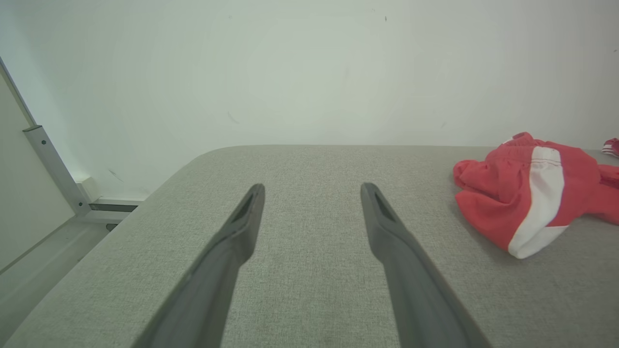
Please determine whether point (x=365, y=94) is closer to the camera than point (x=521, y=204).
No.

Please determine whether point (x=243, y=124) is closer to the camera than point (x=216, y=47).
No.

Please determine whether point (x=499, y=210) is closer to the camera than point (x=64, y=154).
Yes.

For this image, determine the depth of point (x=457, y=189).
It's about 32.4 cm away.

